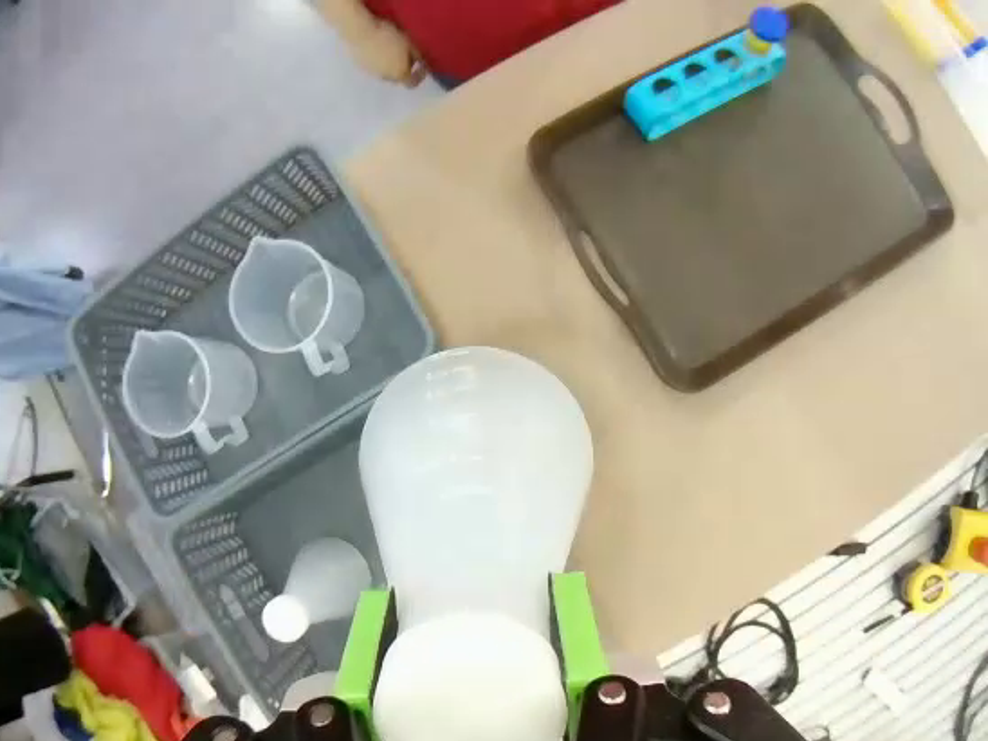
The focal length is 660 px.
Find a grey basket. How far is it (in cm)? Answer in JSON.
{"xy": [292, 199], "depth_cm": 59.5}
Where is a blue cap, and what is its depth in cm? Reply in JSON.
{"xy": [774, 27], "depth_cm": 42.6}
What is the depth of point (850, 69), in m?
0.503
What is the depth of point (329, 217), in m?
0.636
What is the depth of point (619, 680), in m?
0.105
